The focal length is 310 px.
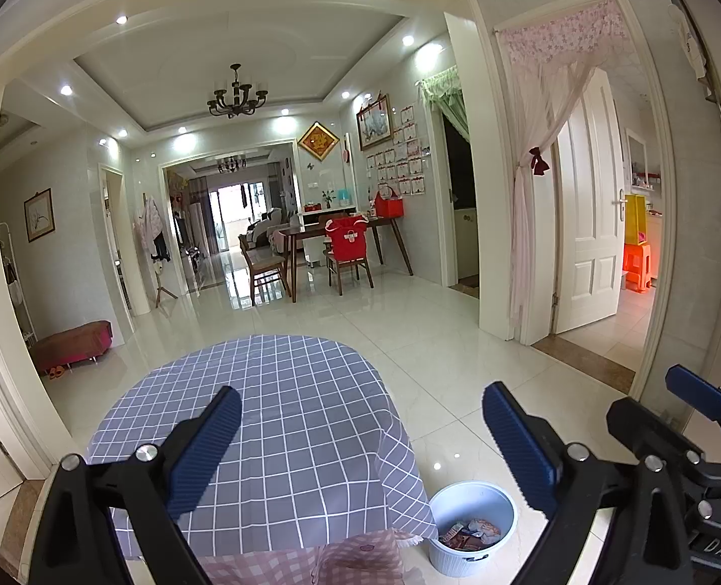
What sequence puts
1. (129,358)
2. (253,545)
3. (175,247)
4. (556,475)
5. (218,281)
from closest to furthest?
(556,475) → (253,545) → (129,358) → (175,247) → (218,281)

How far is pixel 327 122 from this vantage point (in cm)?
440.4

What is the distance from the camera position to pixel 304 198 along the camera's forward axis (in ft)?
15.190

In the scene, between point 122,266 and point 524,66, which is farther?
point 122,266

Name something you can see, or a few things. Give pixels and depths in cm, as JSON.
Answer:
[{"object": "tiled floor", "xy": [438, 347], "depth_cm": 195.1}, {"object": "table", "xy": [277, 417], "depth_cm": 48.9}, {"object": "pale blue wastebasket", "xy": [473, 529], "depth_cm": 67.1}]

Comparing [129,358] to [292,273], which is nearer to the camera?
[129,358]

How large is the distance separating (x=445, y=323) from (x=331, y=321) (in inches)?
37.10

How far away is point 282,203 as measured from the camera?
5.329 metres

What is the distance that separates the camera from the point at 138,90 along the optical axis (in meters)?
2.050

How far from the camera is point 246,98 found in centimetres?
244.2

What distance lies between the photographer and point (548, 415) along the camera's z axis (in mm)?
1160

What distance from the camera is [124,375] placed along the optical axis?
6.421 ft

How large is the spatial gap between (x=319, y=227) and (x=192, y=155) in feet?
8.138

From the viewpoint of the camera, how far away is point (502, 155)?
1539mm

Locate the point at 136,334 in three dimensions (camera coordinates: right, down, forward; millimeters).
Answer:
(-2586, 461, 2865)

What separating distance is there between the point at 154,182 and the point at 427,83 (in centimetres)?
390.3

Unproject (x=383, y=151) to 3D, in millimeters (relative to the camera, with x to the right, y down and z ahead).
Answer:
(286, -1730, 3521)

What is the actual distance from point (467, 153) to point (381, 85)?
4.748 ft
